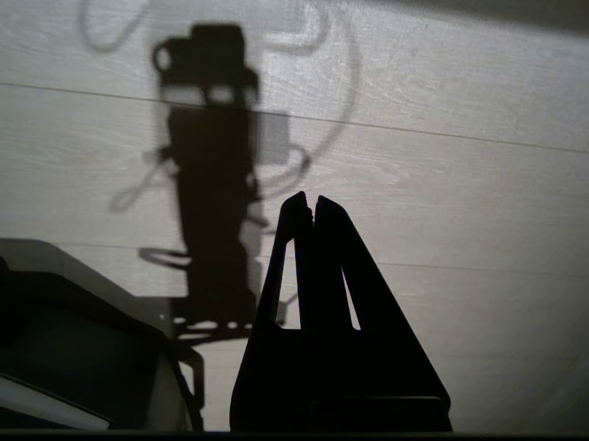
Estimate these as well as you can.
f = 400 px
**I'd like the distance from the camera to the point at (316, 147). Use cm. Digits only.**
45.6

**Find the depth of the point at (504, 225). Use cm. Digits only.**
55.2

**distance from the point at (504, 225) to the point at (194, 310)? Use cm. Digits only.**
45.9

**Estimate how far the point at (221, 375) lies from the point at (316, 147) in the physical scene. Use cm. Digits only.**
43.9

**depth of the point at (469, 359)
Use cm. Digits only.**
71.6

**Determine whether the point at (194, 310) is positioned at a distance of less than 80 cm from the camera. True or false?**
True.

